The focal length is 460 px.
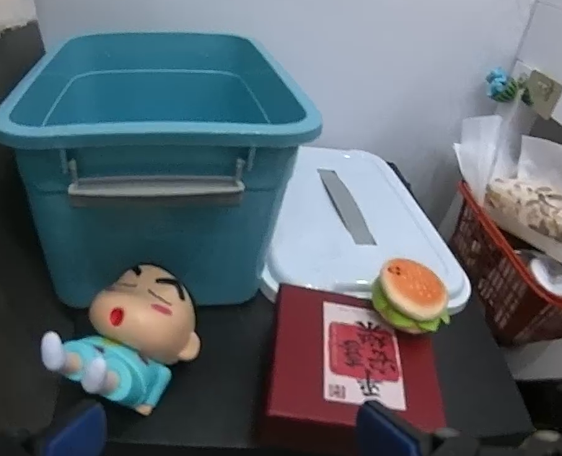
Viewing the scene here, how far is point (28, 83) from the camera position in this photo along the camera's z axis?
0.277 meters

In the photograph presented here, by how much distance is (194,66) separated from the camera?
1.519 feet

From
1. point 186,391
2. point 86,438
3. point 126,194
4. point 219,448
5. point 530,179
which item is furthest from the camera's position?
point 530,179

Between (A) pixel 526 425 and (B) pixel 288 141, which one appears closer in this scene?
(B) pixel 288 141

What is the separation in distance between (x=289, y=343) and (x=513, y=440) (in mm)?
201

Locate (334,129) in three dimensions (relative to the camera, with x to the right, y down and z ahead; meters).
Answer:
(0.072, -0.131, 0.592)

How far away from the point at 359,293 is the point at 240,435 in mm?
157

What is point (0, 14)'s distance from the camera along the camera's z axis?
0.884 ft

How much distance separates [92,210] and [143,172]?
4.2 cm

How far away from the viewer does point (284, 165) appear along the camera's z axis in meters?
0.275

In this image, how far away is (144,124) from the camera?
0.757 ft

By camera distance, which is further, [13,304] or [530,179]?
[530,179]

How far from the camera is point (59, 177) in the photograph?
23.7 cm

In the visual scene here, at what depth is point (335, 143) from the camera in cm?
60.5

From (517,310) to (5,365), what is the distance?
1.483ft

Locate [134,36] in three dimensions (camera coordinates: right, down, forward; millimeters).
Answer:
(-145, -204, 431)

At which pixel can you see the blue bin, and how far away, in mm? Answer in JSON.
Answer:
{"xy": [155, 160], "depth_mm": 243}

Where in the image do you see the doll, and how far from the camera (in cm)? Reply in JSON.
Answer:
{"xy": [136, 333], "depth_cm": 24.0}

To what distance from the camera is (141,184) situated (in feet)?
0.802
